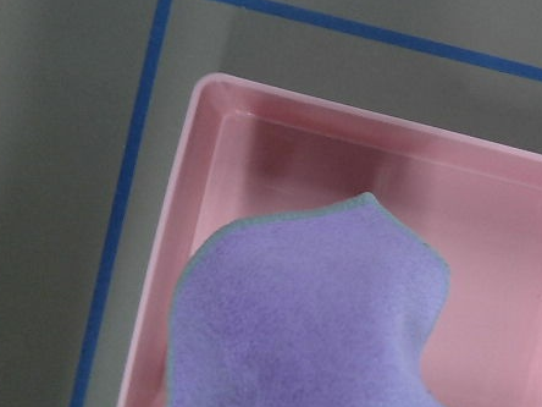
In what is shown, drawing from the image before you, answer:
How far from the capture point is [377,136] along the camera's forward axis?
384 millimetres

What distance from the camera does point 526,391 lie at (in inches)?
17.35

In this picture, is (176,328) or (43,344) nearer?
(176,328)

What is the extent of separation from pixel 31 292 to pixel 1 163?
98 millimetres

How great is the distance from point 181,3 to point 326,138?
0.15m

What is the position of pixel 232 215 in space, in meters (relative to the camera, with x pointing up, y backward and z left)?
(-0.009, -0.429, 0.029)

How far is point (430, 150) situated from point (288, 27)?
0.465ft

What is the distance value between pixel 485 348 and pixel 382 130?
207 millimetres

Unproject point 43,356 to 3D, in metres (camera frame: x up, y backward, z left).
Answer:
(-0.114, -0.438, 0.170)

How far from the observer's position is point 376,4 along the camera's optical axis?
1.397 feet

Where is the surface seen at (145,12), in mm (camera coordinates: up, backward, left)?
(140, -424, 92)

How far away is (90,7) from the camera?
0.42 metres

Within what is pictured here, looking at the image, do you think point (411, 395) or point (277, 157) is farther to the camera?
point (277, 157)

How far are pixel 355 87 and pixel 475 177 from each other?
117 millimetres

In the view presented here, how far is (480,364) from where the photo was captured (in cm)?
43.9

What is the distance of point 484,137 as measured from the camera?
1.420ft

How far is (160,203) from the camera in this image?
1.417 ft

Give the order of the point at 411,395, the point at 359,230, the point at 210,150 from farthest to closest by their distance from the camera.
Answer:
the point at 210,150 → the point at 359,230 → the point at 411,395

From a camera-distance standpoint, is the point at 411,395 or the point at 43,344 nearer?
the point at 411,395

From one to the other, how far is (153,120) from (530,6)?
0.998 feet

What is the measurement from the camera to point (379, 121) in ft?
1.08

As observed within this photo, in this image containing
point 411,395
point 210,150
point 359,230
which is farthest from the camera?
point 210,150

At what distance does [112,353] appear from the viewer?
1.438 feet
